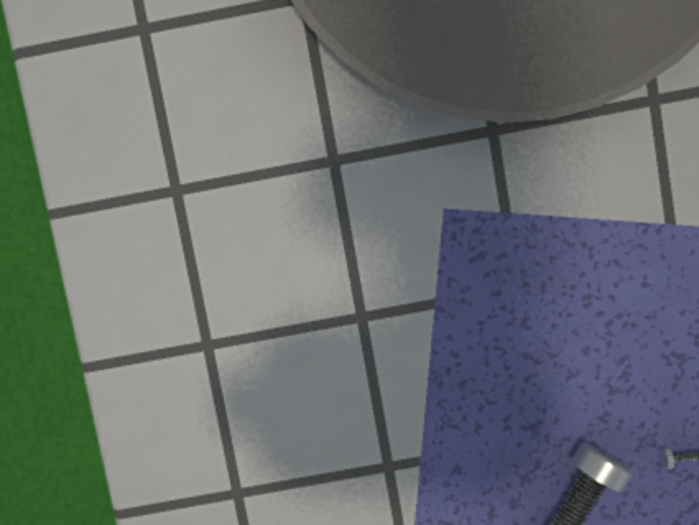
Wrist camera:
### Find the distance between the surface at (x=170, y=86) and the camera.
257 millimetres

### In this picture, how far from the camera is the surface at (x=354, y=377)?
271 millimetres

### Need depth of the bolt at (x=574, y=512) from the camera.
266 millimetres

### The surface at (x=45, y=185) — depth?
257 millimetres

